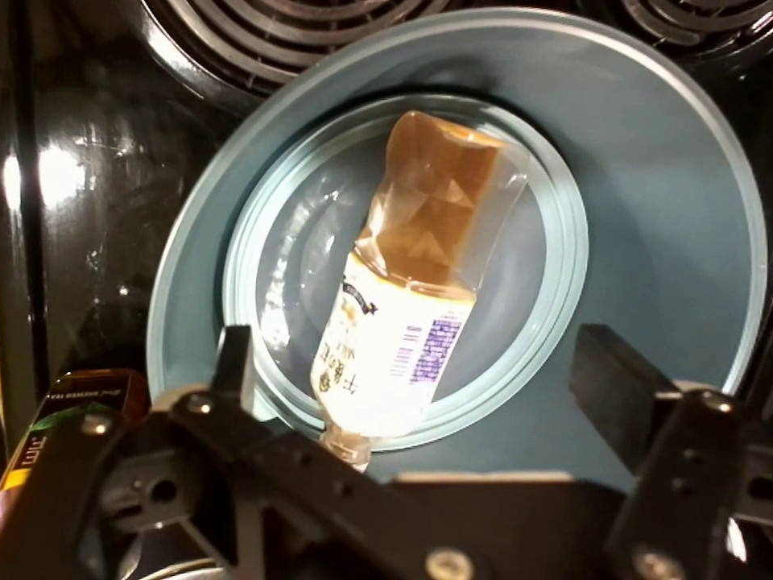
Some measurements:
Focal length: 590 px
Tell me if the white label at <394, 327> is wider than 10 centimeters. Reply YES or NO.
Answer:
NO
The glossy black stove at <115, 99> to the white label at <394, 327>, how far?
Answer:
20.0 centimeters
